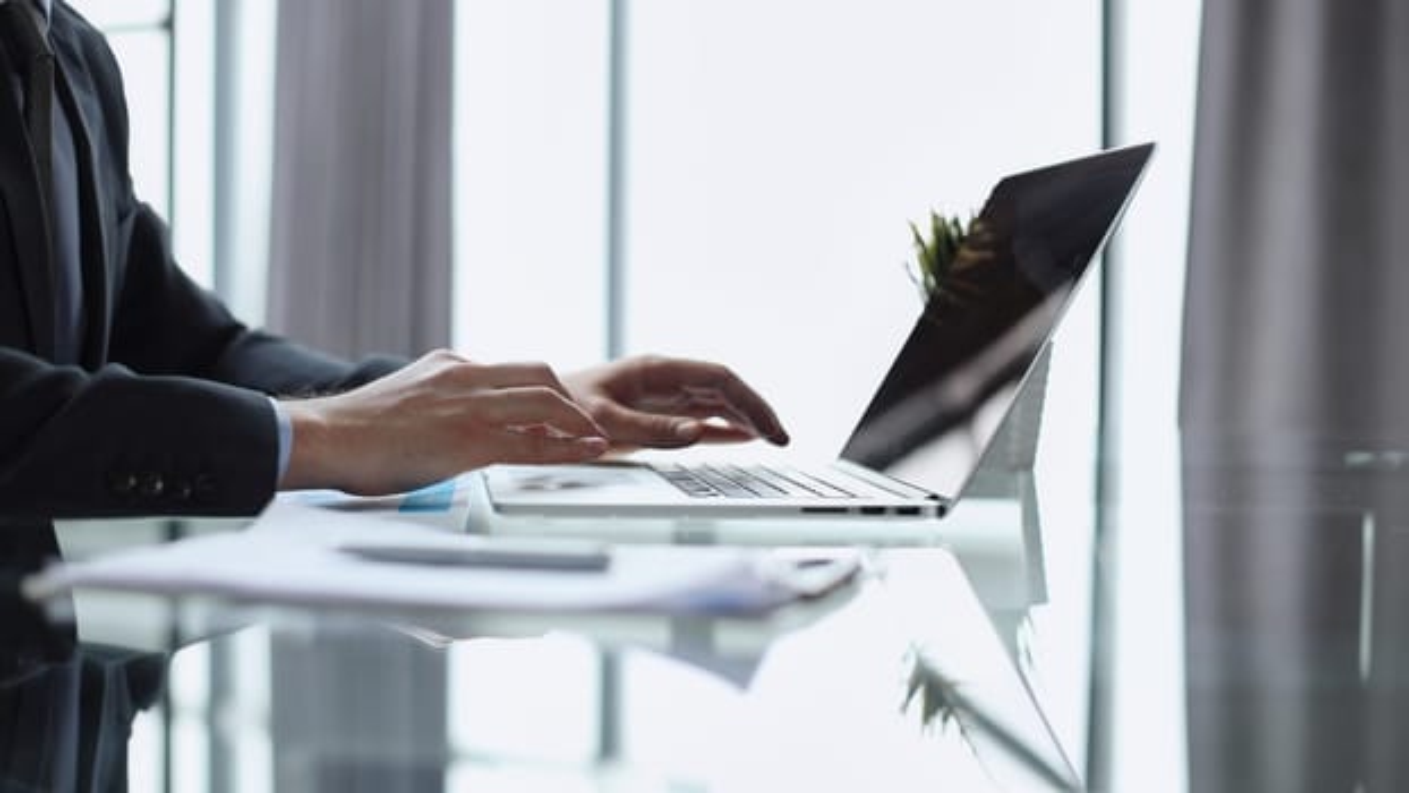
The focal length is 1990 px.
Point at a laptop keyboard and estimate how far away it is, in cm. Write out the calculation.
Pixel: (746, 481)
Endpoints: (653, 467), (852, 495)
Span in pixels = √((852 − 653)² + (495 − 467)²) = 201 px
True span ≈ 11.2 cm
Depth = focal length × true span / span in pixels = 1990 × 11.2 / 201 = 110.9 cm
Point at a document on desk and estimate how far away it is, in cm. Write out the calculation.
Pixel: (447, 569)
Endpoints: (26, 583), (848, 576)
Span in pixels = √((848 − 26)² + (583 − 576)²) = 822 px
True span ≈ 29.6 cm
Depth = focal length × true span / span in pixels = 1990 × 29.6 / 822 = 71.7 cm
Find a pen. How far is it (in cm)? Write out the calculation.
Pixel: (492, 556)
Endpoints: (338, 549), (610, 558)
Span in pixels = √((610 − 338)² + (558 − 549)²) = 272 px
True span ≈ 10.0 cm
Depth = focal length × true span / span in pixels = 1990 × 10.0 / 272 = 73.2 cm
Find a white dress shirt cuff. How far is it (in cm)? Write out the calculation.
Pixel: (284, 436)
Endpoints: (277, 399), (282, 481)
Span in pixels = √((282 − 277)² + (481 − 399)²) = 82 px
True span ≈ 4.0 cm
Depth = focal length × true span / span in pixels = 1990 × 4.0 / 82 = 97.1 cm
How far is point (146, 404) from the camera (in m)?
0.942
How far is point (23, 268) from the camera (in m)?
1.229
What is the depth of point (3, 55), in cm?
124.0
